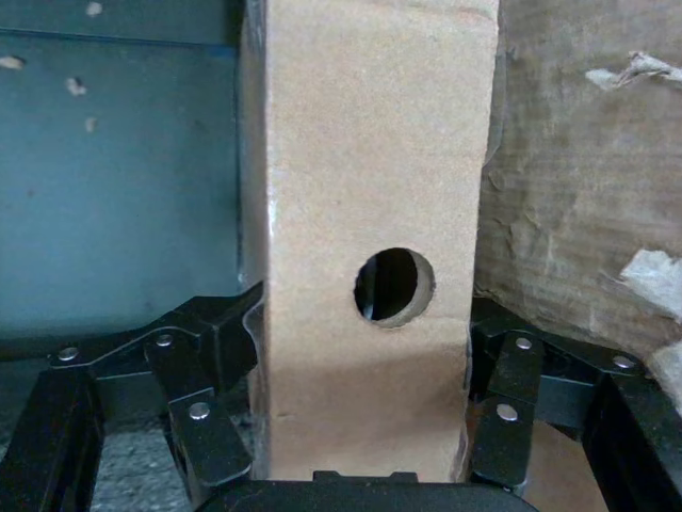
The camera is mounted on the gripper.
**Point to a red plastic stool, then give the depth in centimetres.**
Red plastic stool not visible.

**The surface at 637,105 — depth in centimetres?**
12.1 cm.

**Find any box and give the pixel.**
373,213

